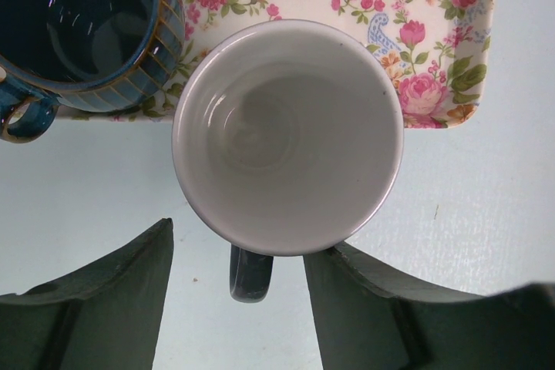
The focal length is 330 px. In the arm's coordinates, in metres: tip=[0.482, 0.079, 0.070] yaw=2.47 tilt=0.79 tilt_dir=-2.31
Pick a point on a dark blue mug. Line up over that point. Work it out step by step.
Dark blue mug: at (85, 53)
Where the gripper would land: (233, 208)
Offset right in the image ≈ -0.081 m
Offset up in the image ≈ 0.090 m
Image right, in the arm's axes = (cos(yaw), sin(yaw)) = (cos(2.47), sin(2.47)) = (-0.783, 0.622)
Image up, in the arm's axes = (-sin(yaw), cos(yaw)) = (-0.622, -0.783)
Move = offset right × image right + offset up × image up = -0.081 × (-0.783, 0.622) + 0.090 × (-0.622, -0.783) = (0.007, -0.121) m
New position = tip + move = (0.482, 0.079) + (0.007, -0.121) = (0.489, -0.042) m
Distance to move = √(0.007² + (-0.121)²) = 0.121 m
Already lined up (within 0.02 m)? 0.121 ≥ 0.02, so no
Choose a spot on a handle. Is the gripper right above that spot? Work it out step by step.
Handle: at (11, 94)
Where the gripper would land: (233, 208)
Offset right in the image ≈ -0.091 m
Offset up in the image ≈ 0.058 m
Image right, in the arm's axes = (cos(yaw), sin(yaw)) = (cos(2.47), sin(2.47)) = (-0.783, 0.622)
Image up, in the arm's axes = (-sin(yaw), cos(yaw)) = (-0.622, -0.783)
Move = offset right × image right + offset up × image up = -0.091 × (-0.783, 0.622) + 0.058 × (-0.622, -0.783) = (0.035, -0.102) m
New position = tip + move = (0.482, 0.079) + (0.035, -0.102) = (0.517, -0.023) m
Distance to move = √(0.035² + (-0.102)²) = 0.108 m
Lined up (within 0.02 m)? 0.108 ≥ 0.02, so no
